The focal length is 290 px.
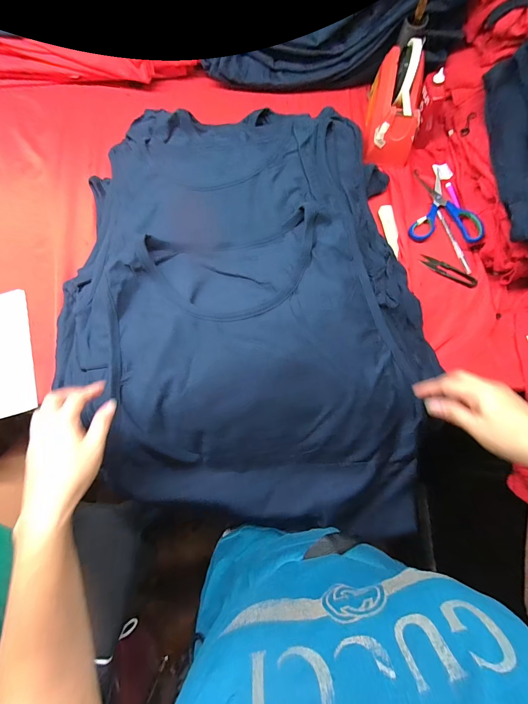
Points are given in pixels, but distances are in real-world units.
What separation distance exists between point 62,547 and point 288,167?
0.561 metres

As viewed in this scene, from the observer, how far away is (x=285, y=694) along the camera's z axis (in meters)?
0.173

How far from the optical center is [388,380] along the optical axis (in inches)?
16.22

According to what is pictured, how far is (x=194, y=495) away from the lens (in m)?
0.515

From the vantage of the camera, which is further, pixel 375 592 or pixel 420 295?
pixel 420 295

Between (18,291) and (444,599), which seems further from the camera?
(18,291)

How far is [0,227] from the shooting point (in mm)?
518

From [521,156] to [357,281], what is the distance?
348 mm

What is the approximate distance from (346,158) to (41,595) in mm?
669

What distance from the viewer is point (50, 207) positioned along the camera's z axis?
0.526 meters

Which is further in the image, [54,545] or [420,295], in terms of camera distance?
[420,295]

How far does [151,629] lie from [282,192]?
129.9cm

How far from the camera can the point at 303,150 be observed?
0.477 metres

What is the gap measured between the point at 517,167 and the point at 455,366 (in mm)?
329

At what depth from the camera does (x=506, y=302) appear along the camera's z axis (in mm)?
501

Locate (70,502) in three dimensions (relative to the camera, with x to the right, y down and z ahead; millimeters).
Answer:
(-179, 140, 272)

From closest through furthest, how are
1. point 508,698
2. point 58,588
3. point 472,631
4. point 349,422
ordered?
point 508,698, point 472,631, point 58,588, point 349,422

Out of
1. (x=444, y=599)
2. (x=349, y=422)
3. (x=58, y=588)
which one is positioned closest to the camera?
(x=444, y=599)

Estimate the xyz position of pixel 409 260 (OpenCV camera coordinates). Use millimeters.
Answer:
(248, -155, 500)

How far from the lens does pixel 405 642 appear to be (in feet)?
0.616

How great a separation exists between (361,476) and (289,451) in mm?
126

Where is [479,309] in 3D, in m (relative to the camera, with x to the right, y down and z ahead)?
(0.355, -0.071, 0.483)

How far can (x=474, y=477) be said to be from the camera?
0.728 metres
